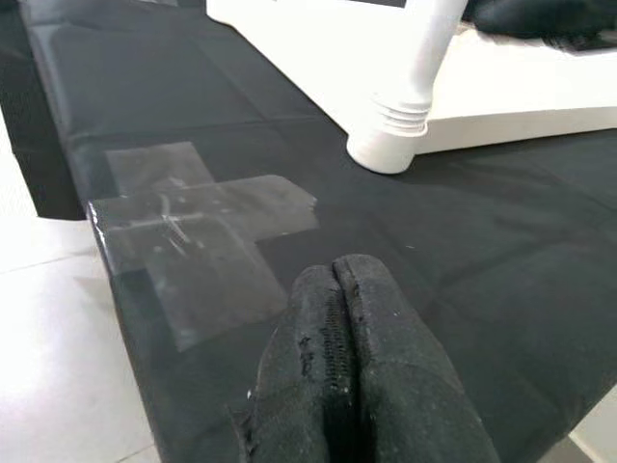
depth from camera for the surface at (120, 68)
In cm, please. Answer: ~34.2cm
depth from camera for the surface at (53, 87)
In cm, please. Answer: ~29.8cm
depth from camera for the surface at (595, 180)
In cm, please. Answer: ~37.5cm
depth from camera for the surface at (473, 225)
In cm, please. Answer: ~27.0cm
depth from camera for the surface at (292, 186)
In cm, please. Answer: ~26.0cm
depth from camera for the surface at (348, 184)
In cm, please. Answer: ~27.4cm
